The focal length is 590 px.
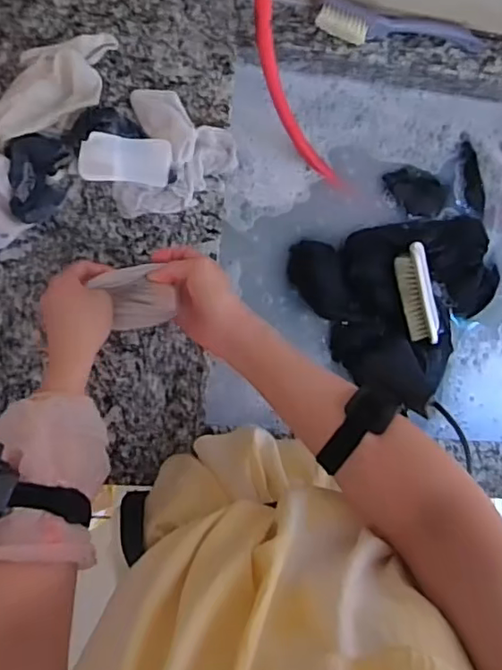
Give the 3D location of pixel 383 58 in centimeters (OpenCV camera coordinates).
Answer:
(16.7, -34.9, 72.2)

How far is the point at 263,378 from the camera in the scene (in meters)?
0.515

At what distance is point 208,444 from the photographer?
63.0cm

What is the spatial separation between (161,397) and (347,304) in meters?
0.300

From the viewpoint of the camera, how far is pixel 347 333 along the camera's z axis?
833 mm

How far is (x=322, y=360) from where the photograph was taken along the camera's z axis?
0.827 metres

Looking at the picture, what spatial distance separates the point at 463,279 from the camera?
0.843 metres

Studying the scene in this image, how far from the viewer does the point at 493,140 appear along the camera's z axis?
87.2cm

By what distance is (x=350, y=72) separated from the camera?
2.704 ft

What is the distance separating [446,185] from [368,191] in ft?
0.421

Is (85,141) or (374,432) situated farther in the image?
(85,141)

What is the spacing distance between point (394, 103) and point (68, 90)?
1.541 ft

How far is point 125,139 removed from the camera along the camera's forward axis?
0.653 metres

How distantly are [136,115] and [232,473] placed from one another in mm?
416

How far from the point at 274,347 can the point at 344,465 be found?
0.114 meters

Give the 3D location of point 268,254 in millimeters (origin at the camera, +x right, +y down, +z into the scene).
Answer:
(24, -115, 835)

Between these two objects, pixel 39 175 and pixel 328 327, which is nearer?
pixel 39 175

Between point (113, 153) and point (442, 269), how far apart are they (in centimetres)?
48.7

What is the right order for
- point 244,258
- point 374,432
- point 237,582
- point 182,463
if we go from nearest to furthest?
point 237,582
point 374,432
point 182,463
point 244,258

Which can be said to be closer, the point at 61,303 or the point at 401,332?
the point at 61,303

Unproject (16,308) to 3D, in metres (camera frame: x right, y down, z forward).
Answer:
(-0.262, -0.030, 0.664)

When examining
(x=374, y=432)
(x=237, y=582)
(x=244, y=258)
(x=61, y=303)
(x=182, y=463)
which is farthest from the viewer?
(x=244, y=258)

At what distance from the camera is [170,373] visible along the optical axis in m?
0.683
